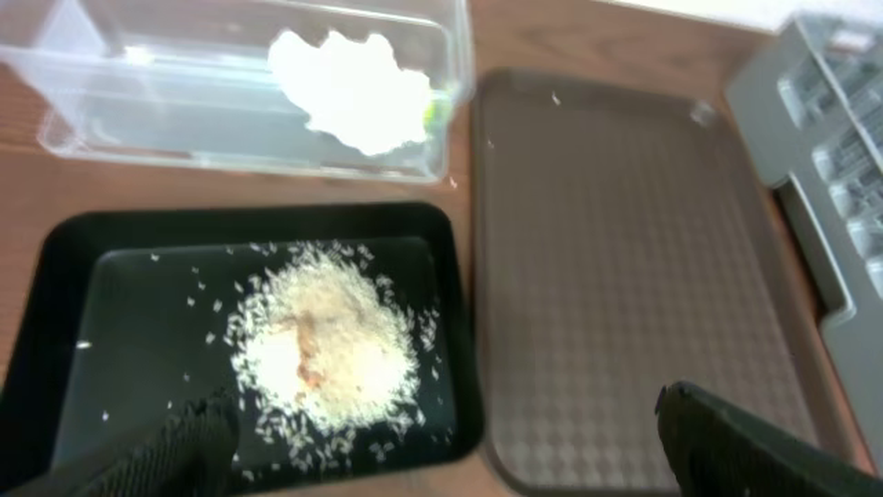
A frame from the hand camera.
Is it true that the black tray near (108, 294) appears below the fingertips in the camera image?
No.
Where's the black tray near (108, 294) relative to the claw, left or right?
Left.
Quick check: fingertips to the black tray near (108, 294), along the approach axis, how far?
19.4 cm.
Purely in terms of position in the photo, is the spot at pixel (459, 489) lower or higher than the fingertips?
Lower.
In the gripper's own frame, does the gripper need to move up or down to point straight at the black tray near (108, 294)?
Down.
